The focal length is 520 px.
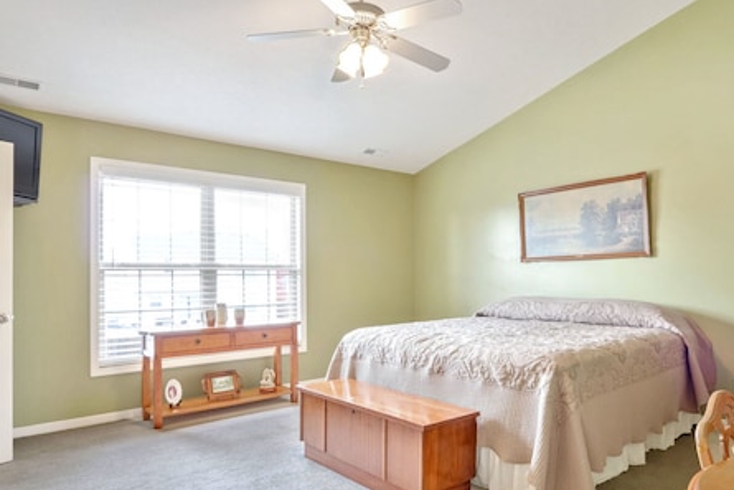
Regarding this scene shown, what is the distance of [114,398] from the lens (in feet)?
14.8

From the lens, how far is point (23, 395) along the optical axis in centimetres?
414

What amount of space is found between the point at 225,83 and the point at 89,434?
2.84 metres

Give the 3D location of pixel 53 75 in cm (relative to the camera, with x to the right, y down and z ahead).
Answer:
(-210, -115, 380)

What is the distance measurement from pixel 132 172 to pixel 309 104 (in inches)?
62.7

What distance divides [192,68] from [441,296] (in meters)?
3.46

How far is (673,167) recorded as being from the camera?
3.87 m

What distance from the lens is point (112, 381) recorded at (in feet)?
14.8

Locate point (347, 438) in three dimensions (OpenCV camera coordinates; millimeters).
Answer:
(-107, 1134, 3039)

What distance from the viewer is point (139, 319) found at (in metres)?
4.65

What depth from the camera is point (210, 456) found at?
3.56 m

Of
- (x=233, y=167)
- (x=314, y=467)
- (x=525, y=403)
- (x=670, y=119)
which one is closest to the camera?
(x=525, y=403)

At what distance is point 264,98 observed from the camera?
14.3 ft

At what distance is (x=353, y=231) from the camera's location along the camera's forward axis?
5.87 meters

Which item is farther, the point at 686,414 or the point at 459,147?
the point at 459,147

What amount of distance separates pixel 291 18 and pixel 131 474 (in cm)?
300

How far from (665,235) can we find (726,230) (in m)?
0.44

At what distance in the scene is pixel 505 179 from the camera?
5.19 metres

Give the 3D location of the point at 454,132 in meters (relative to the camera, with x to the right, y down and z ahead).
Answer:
(0.93, -1.18, 5.40)

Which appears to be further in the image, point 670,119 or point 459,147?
point 459,147

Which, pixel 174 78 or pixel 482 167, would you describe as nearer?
pixel 174 78

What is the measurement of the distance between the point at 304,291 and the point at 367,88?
7.18 feet

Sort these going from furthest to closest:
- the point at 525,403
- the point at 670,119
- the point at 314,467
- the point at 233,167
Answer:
the point at 233,167, the point at 670,119, the point at 314,467, the point at 525,403
